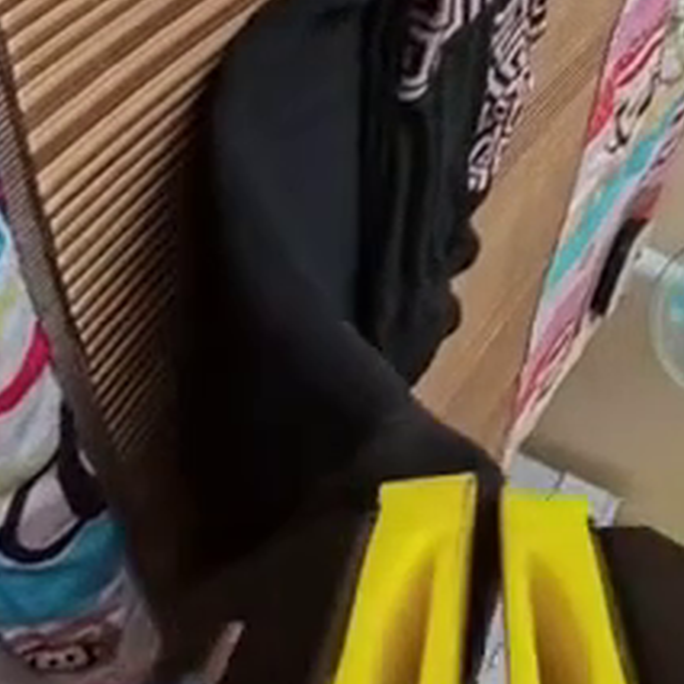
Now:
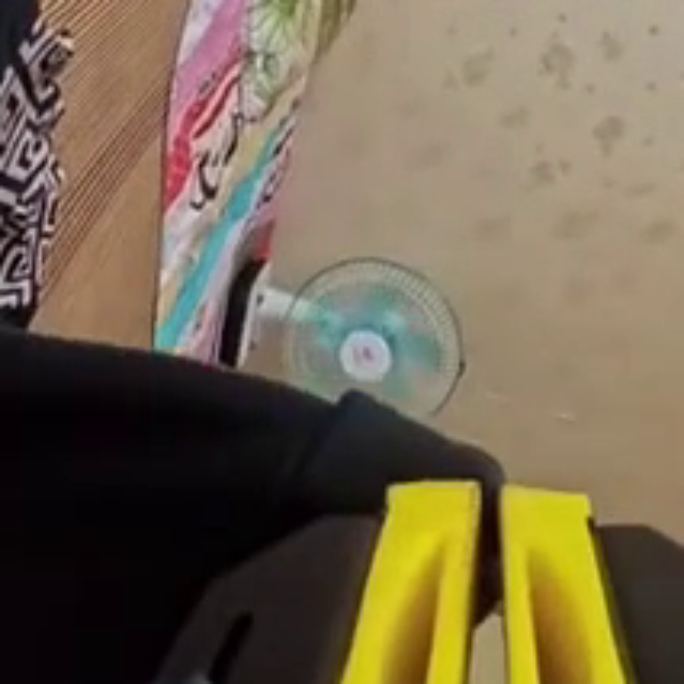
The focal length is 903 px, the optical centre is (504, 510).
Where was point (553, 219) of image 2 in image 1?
out of view
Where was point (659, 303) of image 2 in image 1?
out of view
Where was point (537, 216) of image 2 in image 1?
out of view
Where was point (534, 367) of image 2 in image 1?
out of view
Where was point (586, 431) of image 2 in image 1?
out of view
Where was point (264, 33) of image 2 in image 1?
out of view
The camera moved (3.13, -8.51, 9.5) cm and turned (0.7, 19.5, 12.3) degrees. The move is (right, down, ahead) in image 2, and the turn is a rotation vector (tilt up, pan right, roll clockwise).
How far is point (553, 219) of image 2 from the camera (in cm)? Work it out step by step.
In image 1: out of view, so can't triangulate
Estimated depth ~ 182.1 cm
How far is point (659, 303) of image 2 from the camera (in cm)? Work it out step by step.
In image 1: out of view, so can't triangulate
Estimated depth ~ 199.7 cm
